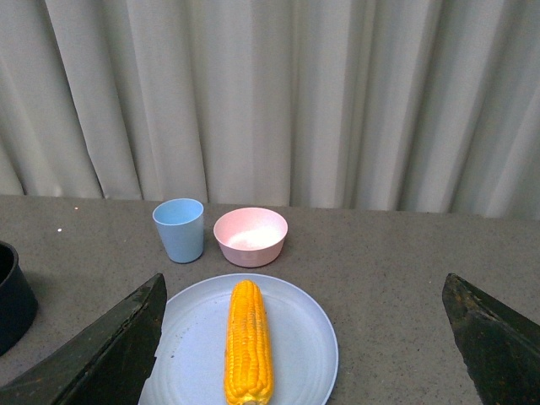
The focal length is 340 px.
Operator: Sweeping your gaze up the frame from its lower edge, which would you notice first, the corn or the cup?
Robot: the corn
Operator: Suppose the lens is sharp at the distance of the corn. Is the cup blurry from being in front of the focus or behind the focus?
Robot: behind the focus
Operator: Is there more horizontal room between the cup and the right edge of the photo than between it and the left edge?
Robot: yes
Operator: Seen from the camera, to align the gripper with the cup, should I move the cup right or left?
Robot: right
